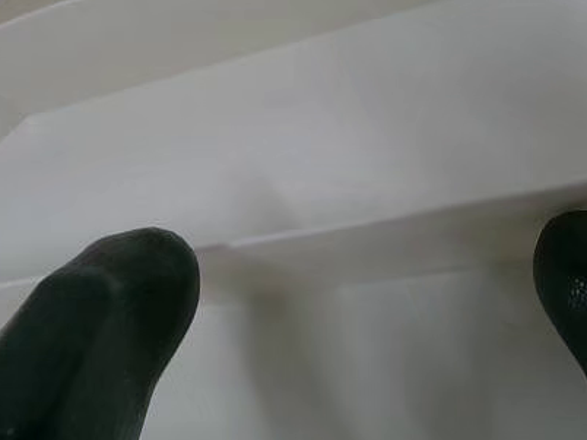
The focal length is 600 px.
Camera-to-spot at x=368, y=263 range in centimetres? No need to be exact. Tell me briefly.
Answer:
Depth: 12cm.
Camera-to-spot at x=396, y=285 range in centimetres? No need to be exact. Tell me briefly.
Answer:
Depth: 11cm.
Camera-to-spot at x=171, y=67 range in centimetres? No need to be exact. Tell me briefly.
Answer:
Depth: 17cm.
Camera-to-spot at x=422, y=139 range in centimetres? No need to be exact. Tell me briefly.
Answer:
Depth: 13cm.
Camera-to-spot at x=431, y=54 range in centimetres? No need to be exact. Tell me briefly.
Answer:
Depth: 14cm.
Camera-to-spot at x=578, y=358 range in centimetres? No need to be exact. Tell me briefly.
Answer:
Depth: 9cm.
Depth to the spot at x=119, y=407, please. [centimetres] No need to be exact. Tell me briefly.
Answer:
It's roughly 7cm from the lens.
